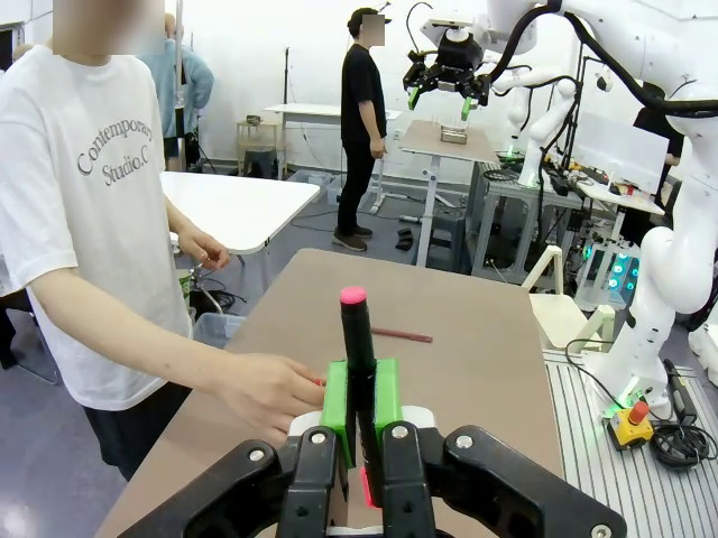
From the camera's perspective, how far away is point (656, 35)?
0.481 metres

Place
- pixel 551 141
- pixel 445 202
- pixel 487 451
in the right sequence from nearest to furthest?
pixel 487 451
pixel 551 141
pixel 445 202

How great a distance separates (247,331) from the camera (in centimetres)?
76.2

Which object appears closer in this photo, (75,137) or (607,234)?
(75,137)

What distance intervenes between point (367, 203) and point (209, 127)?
2.260m

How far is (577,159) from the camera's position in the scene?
8.019 feet

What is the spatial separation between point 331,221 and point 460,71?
2942 mm

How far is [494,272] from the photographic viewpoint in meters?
2.588

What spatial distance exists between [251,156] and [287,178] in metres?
0.485

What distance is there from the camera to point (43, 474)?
1210 mm

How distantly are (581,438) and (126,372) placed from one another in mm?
903

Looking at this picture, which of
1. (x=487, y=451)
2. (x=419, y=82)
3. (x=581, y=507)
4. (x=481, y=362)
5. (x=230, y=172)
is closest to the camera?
(x=581, y=507)

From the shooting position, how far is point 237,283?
8.392 ft

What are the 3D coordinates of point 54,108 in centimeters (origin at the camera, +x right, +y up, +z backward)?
(-40.5, 22.4, -39.3)

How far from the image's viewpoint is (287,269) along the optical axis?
3.178 ft

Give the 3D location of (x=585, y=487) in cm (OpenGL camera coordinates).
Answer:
(43.1, -40.5, -63.1)

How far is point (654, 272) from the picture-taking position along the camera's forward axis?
682 millimetres

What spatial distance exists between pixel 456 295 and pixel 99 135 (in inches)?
31.02

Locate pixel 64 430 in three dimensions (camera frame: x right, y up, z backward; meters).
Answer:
(-1.374, -0.709, -1.428)

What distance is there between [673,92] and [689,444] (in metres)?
0.742

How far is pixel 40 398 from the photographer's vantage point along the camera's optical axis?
5.054 feet

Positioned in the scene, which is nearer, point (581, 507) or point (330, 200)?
point (581, 507)

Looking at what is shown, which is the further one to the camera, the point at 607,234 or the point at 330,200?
the point at 330,200
